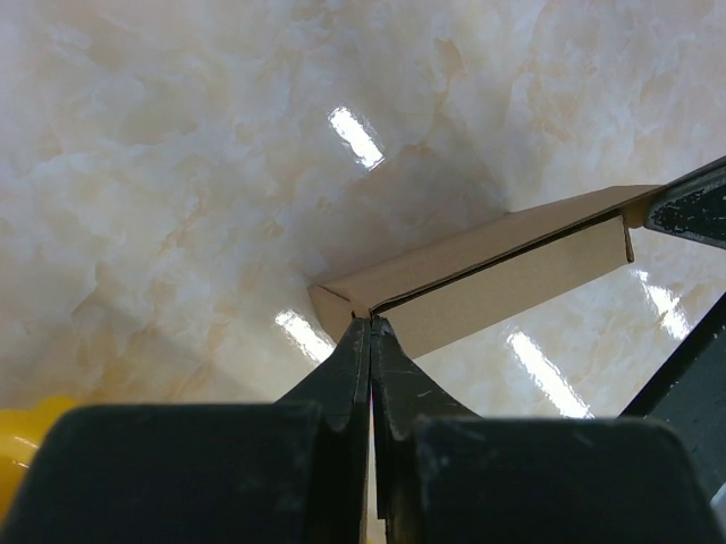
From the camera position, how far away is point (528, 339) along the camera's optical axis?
0.948 feet

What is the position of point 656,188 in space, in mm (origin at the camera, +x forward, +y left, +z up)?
(175, -114, 33)

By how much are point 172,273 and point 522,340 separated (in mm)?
213

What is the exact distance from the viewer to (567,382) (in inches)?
12.06

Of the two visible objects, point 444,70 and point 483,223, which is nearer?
point 444,70

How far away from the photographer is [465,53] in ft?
0.80

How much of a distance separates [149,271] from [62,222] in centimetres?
4.1

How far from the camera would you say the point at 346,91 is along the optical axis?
22.7 cm

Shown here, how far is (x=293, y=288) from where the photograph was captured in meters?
0.23

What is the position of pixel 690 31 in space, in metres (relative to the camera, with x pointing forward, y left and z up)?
(0.294, -0.216, 0.162)

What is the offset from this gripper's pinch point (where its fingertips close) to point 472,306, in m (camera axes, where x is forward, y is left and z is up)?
(0.018, -0.038, 0.006)

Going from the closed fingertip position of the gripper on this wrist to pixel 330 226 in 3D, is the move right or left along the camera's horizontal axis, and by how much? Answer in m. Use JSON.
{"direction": "left", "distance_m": 0.021}

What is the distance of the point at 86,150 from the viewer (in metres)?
0.19

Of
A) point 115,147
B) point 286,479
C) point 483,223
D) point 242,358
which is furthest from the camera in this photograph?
point 483,223

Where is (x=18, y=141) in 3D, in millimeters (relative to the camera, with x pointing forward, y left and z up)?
(185, 148, 56)

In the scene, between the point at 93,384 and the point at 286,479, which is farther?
the point at 93,384

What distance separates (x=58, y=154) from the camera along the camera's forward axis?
191 millimetres

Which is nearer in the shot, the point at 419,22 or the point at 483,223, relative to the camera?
the point at 419,22

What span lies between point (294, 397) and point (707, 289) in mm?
377

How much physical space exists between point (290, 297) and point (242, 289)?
2.5 cm

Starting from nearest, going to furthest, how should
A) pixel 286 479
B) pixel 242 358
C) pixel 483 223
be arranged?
1. pixel 286 479
2. pixel 242 358
3. pixel 483 223

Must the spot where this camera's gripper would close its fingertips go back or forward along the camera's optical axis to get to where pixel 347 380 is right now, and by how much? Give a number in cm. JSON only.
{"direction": "back", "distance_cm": 5.7}

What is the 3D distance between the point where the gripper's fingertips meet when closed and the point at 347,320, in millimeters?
28

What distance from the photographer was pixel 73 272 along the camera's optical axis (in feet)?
0.65

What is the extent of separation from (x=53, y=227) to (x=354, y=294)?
0.14 metres

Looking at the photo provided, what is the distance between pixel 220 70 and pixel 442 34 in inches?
4.71

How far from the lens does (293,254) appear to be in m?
0.23
